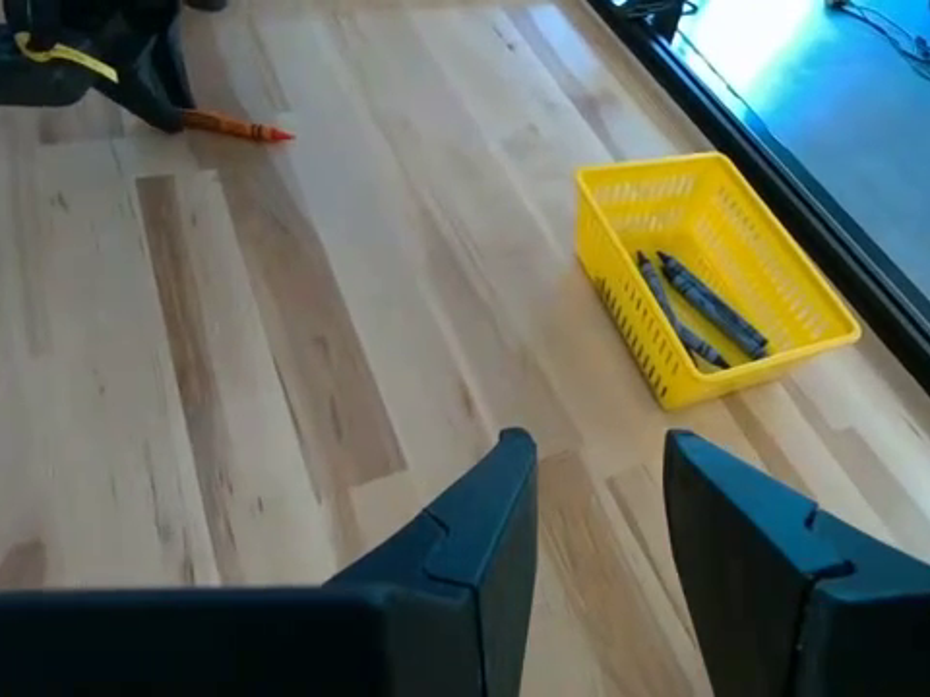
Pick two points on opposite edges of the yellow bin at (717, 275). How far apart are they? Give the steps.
True size: about 11.9 cm
Edges: (608, 316), (779, 221)
Apparent size = sqrt((779 - 608)^2 + (316 - 221)^2) = 196 px
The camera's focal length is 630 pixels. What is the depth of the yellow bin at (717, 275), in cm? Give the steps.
Depth = focal length * true size / apparent size = 630 * 11.9 / 196 = 38.2 cm
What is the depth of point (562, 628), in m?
0.27
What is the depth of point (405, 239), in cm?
38.4
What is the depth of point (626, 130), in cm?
49.9
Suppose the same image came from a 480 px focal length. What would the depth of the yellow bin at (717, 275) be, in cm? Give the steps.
Depth = focal length * true size / apparent size = 480 * 11.9 / 196 = 29.1 cm
